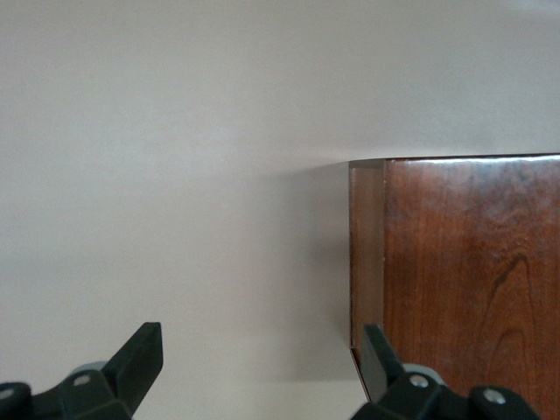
Estimate the real-world distance between the surface at x=188, y=14 and the surface at x=283, y=337. Answer in cm. Round it. Write numbers in words.

Fifty-eight centimetres

Estimate the real-world distance between the surface at x=220, y=371 and the surface at x=51, y=102. Answer in cm. Round it. Write numbers in words.

Fifty-six centimetres

Estimate the real-world distance between the surface at x=469, y=276 and the surface at x=187, y=347. Answer in cm. Round it. Write numbers in words.

Forty-nine centimetres

For this photo, is the surface at x=220, y=371 or the surface at x=188, y=14 closer to the camera?

The surface at x=188, y=14

Where along the depth axis is the surface at x=51, y=102, counting from the camera (cm)? Round it. Write numbers in words.

Fifty-seven centimetres

Report the depth value at the surface at x=112, y=128. Answer in cm. Round it. Write numbers in words.

Fifty-seven centimetres

